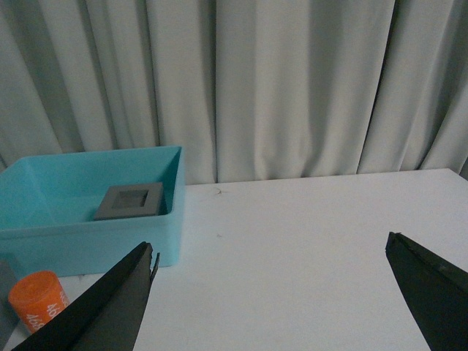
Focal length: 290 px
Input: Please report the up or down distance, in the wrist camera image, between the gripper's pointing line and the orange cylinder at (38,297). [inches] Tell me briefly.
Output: Around 7.5 inches down, I think.
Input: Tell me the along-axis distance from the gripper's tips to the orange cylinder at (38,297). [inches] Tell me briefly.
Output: Still 4.8 inches.
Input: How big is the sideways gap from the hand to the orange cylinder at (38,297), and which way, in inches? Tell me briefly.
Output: I'd say 8.4 inches to the left.
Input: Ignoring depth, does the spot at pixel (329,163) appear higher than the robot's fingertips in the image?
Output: Yes.
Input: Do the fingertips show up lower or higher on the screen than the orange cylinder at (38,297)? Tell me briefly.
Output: In the shot, the fingertips appear higher than the orange cylinder at (38,297).
